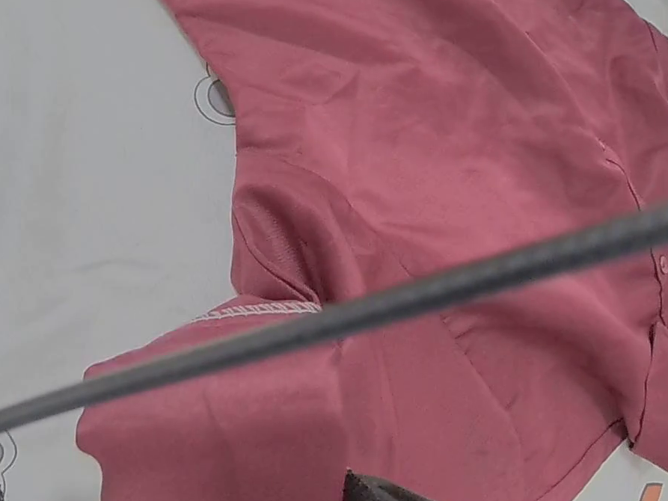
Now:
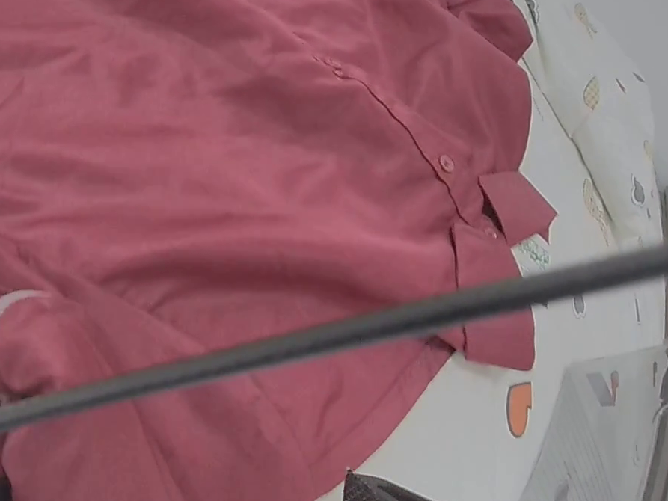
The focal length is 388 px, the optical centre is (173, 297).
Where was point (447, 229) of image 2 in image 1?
[650, 326]
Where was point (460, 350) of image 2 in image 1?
[631, 439]
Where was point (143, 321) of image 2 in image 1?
[451, 349]
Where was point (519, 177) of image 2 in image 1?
out of view
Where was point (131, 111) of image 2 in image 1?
[455, 139]
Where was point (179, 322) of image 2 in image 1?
[474, 357]
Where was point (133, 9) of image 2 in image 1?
[451, 35]
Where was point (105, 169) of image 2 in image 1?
[441, 192]
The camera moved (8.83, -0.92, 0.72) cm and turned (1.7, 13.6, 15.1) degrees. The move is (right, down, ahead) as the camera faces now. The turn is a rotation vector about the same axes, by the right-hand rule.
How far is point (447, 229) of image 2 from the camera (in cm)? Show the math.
In image 1: (650, 326)
Lens distortion: too large to triangulate
Depth by eye ≈ 19.8 cm
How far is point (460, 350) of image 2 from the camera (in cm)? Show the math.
In image 1: (631, 439)
Lens distortion: too large to triangulate
Depth by eye ≈ 19.6 cm
